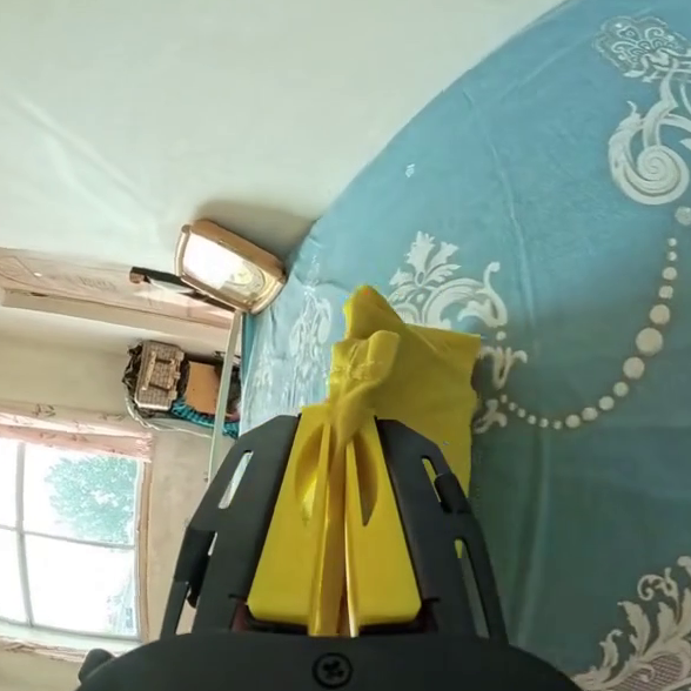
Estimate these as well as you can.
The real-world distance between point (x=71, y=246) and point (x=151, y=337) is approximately 1.62 metres.
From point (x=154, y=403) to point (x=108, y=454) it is 1.20 metres.
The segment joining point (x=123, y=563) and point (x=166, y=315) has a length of 3.20 metres.
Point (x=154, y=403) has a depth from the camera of 2.66 metres.
